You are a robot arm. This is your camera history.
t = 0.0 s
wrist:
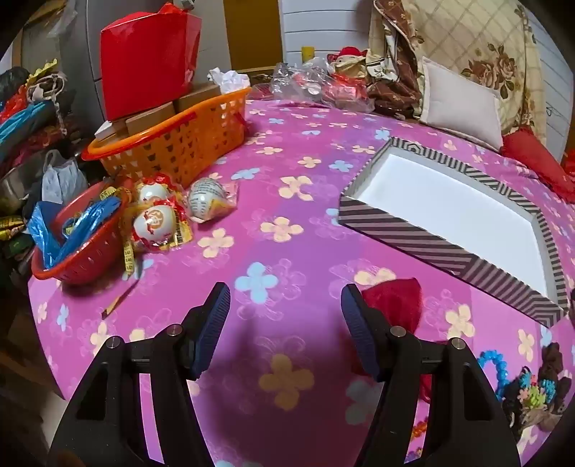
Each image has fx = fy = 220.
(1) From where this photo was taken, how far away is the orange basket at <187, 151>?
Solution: 29.8 centimeters
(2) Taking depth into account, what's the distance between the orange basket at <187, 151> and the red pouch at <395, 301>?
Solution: 32.8 centimeters
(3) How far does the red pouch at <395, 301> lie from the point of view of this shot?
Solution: 13.8 centimeters
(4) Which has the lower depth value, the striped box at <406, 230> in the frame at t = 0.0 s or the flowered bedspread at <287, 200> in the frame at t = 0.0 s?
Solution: the striped box
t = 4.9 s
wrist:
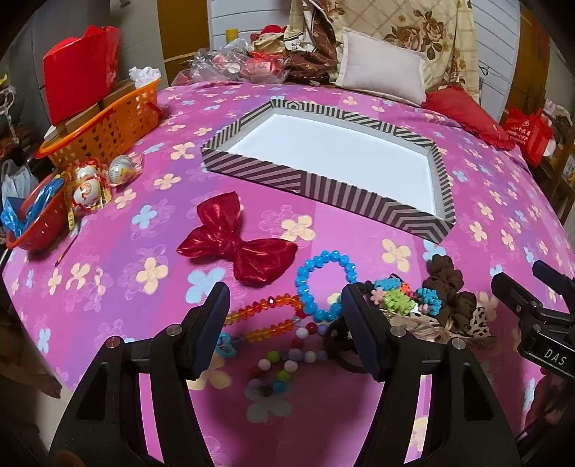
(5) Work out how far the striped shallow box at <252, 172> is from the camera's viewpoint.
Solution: 26.2 centimeters
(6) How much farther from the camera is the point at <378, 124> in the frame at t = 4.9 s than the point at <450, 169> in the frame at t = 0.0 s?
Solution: 5.6 centimeters
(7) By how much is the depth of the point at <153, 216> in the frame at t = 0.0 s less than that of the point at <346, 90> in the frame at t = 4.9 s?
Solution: 53.0 centimeters
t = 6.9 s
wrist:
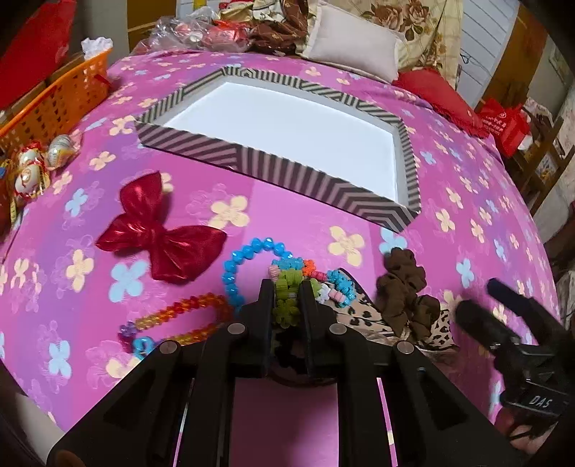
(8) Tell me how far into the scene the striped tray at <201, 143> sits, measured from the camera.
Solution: 19.4 centimeters
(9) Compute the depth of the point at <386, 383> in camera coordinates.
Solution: 6.2 centimeters
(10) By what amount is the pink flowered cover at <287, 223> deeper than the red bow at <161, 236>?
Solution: 4.6 centimeters
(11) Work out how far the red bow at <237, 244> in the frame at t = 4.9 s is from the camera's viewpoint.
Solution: 19.3 centimeters
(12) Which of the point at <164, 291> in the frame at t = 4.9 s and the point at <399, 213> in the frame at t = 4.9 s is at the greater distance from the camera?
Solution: the point at <399, 213> in the frame at t = 4.9 s
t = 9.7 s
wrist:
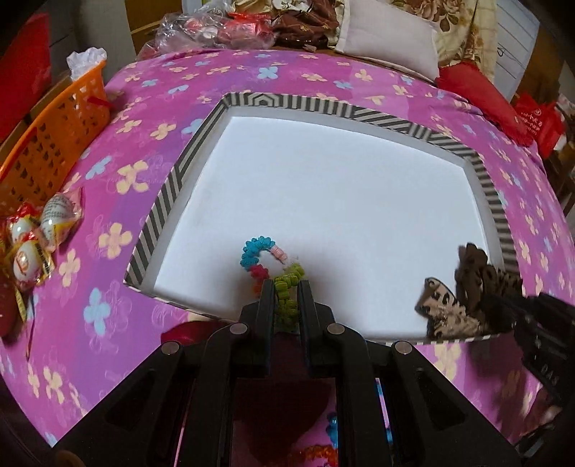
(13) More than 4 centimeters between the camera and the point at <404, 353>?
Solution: yes
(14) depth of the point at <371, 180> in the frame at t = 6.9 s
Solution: 24.5 centimeters
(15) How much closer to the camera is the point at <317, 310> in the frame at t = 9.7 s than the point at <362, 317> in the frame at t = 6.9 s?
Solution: 4.5 centimeters
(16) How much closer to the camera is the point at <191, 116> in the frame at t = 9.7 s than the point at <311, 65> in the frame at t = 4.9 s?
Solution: 43.3 centimeters
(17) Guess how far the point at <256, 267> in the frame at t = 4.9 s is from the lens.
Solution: 18.5 centimeters
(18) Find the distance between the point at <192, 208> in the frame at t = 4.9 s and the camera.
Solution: 24.9 centimeters
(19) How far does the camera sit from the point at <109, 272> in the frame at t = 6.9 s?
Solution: 14.2 centimeters
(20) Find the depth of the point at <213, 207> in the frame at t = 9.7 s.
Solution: 18.0 centimeters
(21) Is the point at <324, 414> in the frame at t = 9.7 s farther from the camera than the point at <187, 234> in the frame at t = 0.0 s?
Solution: no
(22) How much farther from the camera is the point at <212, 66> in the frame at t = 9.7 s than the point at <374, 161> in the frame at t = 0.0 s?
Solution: 8.4 centimeters
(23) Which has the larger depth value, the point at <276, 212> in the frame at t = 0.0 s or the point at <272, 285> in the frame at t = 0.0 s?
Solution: the point at <276, 212> in the frame at t = 0.0 s
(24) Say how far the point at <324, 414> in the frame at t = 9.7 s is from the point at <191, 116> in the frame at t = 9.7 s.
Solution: 35.4 centimeters
